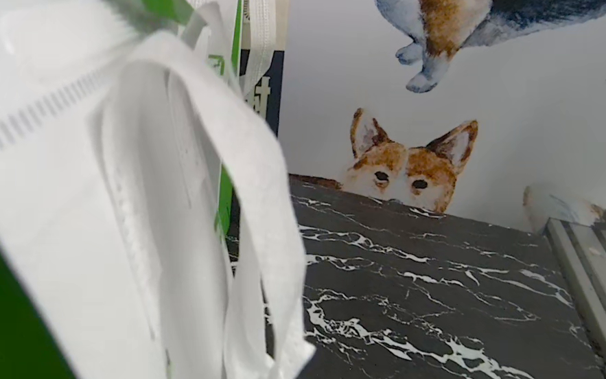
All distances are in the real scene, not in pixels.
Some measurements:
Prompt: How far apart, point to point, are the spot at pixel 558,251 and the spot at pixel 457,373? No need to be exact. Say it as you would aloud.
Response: twenty-seven centimetres

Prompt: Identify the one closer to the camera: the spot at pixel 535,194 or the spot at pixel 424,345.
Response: the spot at pixel 424,345

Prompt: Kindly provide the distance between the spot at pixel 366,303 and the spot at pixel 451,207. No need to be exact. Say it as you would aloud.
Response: twenty-eight centimetres

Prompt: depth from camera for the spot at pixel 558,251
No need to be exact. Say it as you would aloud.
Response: sixty-one centimetres

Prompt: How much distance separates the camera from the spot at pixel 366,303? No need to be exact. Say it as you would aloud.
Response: forty-five centimetres

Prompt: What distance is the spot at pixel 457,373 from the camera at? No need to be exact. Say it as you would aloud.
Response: forty centimetres

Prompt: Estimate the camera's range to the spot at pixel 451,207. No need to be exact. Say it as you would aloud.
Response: sixty-nine centimetres

